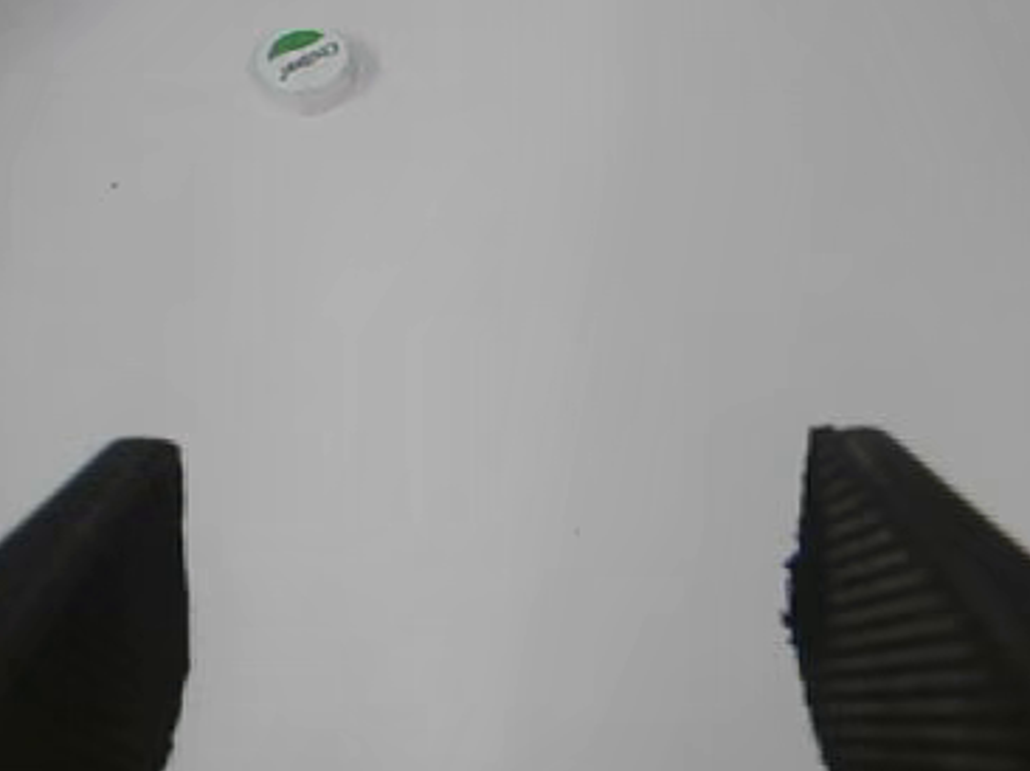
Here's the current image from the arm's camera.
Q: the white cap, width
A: 3.4 centimeters
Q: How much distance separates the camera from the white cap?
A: 46.5 centimeters
